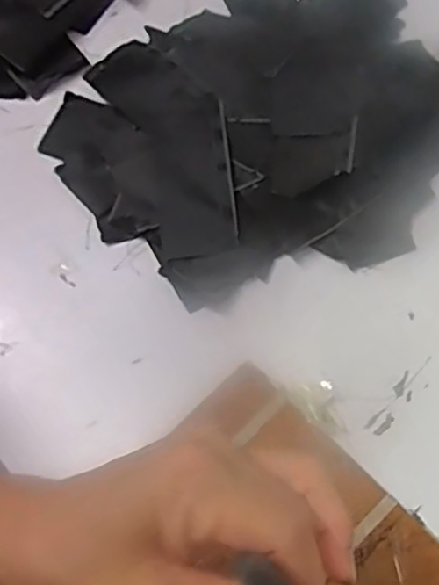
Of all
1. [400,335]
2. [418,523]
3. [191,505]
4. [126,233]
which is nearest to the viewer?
[191,505]

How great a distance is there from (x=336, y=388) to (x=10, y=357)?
0.235m

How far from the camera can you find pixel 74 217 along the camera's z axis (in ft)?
1.671

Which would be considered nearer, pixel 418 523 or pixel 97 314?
pixel 418 523

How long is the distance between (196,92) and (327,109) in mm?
98

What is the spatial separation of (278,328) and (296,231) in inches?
2.84

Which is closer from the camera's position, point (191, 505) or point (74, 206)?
point (191, 505)

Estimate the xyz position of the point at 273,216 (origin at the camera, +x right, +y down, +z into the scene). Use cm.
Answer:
(4.1, -5.3, 47.4)

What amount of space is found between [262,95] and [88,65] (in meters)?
0.157

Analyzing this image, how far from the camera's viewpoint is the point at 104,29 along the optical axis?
1.900 feet

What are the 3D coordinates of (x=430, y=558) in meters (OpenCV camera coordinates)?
(0.136, 0.171, 0.369)

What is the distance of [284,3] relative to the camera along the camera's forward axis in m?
0.571

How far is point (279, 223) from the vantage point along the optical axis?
473 mm

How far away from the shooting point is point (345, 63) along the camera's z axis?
0.510 meters

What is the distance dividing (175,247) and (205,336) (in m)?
0.068

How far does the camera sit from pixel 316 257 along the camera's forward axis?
471mm

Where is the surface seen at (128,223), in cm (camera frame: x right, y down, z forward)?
(-6.5, -4.7, 49.4)

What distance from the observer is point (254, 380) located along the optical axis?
42.6 centimetres

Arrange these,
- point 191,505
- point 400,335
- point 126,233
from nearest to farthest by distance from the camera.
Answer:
point 191,505, point 400,335, point 126,233

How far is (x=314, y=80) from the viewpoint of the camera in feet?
1.631

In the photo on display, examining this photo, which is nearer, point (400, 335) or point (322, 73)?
point (400, 335)

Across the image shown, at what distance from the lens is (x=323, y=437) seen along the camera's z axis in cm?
41.3

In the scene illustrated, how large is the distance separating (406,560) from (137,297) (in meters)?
0.266
